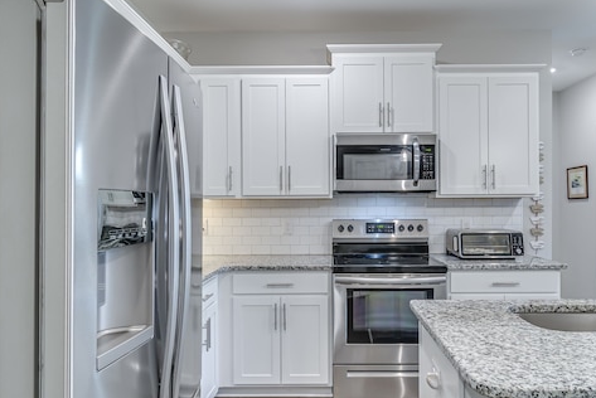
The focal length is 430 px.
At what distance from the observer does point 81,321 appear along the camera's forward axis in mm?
959

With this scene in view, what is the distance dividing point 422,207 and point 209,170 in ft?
5.44

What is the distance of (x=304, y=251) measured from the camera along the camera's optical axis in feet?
11.4

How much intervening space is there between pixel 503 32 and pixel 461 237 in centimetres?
173

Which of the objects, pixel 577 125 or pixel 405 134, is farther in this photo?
pixel 577 125

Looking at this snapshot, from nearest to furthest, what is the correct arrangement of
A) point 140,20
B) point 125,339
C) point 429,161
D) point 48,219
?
point 48,219
point 125,339
point 140,20
point 429,161

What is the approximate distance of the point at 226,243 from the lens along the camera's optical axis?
11.5 feet

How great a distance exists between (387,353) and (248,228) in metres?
1.43

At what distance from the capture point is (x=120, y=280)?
3.70ft

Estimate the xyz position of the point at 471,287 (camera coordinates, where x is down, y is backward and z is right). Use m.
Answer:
(0.58, -2.77, 1.14)

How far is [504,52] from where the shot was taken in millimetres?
3413

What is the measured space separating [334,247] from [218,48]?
6.09ft

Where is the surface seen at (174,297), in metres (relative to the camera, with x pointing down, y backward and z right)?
(0.28, -1.27, -0.35)

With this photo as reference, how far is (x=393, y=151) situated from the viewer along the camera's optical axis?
307cm

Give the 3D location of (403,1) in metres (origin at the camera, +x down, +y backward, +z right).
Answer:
(-1.36, -2.98, 0.74)

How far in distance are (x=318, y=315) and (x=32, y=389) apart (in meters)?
2.09

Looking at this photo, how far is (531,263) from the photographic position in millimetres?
2766

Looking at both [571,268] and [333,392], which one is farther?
[571,268]

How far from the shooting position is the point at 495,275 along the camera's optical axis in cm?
277

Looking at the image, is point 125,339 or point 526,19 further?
point 526,19

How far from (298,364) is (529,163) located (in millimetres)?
2175

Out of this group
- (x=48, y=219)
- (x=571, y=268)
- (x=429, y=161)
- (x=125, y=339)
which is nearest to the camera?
(x=48, y=219)

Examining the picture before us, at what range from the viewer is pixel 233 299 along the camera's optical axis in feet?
9.58
